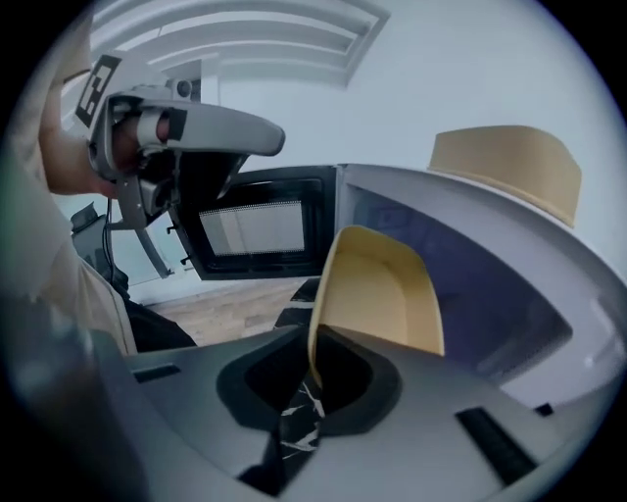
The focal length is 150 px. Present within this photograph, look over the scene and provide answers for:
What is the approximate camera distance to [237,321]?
0.94 m

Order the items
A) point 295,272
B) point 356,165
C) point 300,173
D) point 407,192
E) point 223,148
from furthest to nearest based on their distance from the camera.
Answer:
point 295,272 > point 300,173 > point 356,165 > point 407,192 > point 223,148

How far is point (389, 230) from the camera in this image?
0.32 m

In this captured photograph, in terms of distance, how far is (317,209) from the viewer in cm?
26.3

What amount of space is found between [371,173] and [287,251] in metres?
0.23

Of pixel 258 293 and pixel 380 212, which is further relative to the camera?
pixel 258 293

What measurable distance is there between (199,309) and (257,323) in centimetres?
54.3

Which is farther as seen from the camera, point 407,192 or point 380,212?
point 380,212

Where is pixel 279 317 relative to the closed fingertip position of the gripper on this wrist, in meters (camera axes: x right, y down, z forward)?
(-0.061, 0.079, 0.170)

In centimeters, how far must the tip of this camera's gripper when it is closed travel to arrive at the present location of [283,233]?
21.5

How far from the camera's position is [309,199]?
0.832ft

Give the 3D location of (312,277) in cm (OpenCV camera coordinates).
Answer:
(-0.4, 6.5, 34.5)

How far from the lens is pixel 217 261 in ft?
1.04

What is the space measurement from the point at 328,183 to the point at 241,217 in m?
0.17

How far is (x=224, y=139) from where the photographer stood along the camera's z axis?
72mm

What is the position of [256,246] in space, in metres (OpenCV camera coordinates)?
(-0.125, -0.009, 0.309)

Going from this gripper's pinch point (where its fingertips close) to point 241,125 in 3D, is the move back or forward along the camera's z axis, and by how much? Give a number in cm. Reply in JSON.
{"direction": "back", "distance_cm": 3.7}

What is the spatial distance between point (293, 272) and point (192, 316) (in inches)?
46.51

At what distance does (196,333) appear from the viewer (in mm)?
795

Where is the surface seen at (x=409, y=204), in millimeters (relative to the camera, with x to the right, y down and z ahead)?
(83, -40, 111)

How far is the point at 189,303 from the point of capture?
3.357ft

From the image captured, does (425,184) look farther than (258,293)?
No

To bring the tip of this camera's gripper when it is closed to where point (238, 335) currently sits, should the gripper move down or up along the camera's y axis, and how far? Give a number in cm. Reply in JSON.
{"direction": "down", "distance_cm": 51.0}

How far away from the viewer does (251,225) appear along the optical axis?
0.28 m

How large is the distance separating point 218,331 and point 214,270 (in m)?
0.84

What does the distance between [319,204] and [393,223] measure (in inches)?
6.94

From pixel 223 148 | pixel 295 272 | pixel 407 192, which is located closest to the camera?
pixel 223 148
